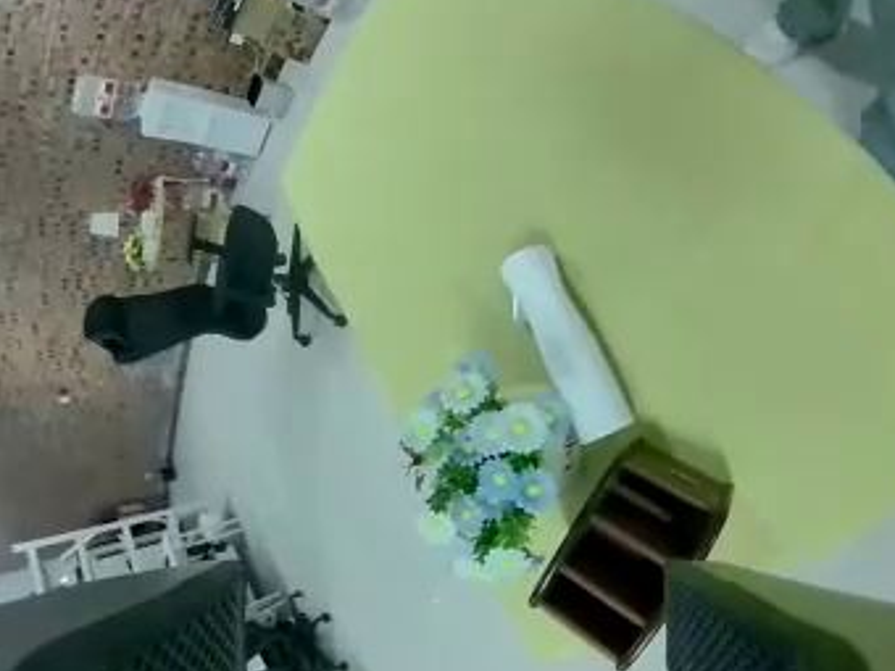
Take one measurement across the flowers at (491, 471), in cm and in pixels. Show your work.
True span ≈ 12.8 cm
Edge pixels: (401, 444), (557, 491)
Span in the image = √((557 − 401)² + (491 − 444)²) = 163 px
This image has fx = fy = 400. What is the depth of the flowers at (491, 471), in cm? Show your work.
Depth = focal length × true span / span in the image = 400 × 12.8 / 163 = 31.4 cm
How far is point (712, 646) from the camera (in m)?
0.063
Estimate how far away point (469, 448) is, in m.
0.322
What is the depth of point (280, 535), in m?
2.666
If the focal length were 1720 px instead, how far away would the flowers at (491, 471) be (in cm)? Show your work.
Depth = focal length × true span / span in the image = 1720 × 12.8 / 163 = 135.1 cm
